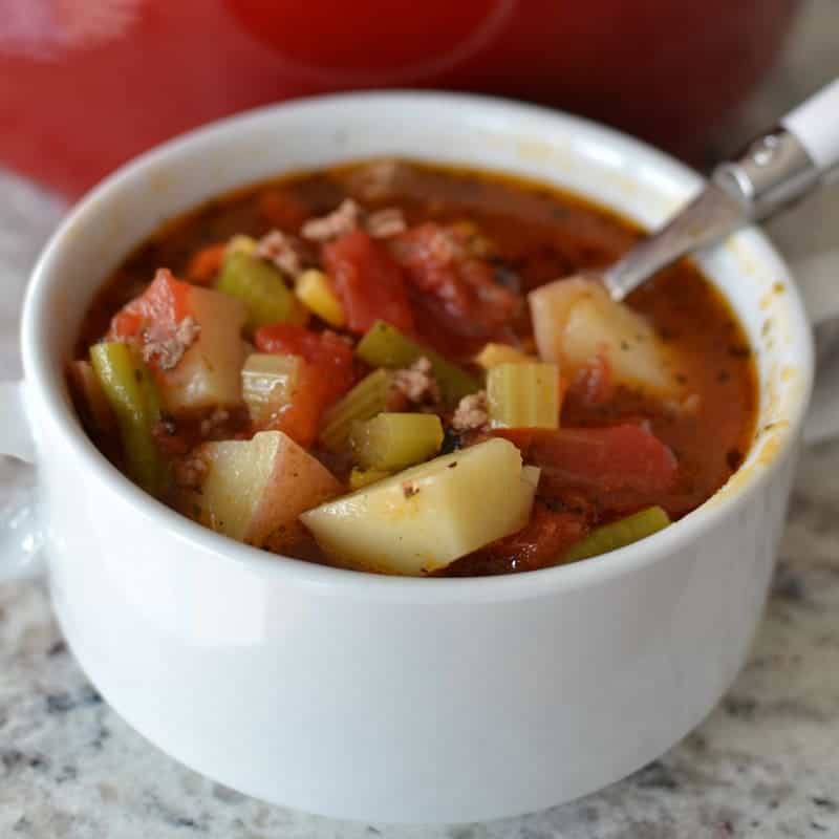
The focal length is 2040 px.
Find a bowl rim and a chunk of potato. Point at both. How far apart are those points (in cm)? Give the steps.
Bowl rim: pixel (342, 575), depth ≈ 26.2 cm
Chunk of potato: pixel (430, 512), depth ≈ 27.5 cm
Gap in the image plane ≈ 1.4 cm
Depth gap = 27.5 - 26.2 = 1.3 cm
Distance = sqrt(gap in the image plane^2 + depth gap^2) = sqrt(1.4^2 + 1.3^2) = 1.9 cm
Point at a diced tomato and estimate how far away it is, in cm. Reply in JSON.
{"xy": [599, 459], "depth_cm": 30.0}
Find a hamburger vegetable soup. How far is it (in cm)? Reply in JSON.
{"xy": [413, 375], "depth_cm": 30.7}
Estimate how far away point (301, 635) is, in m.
0.267
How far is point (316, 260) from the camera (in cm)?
33.5
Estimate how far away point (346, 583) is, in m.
0.261
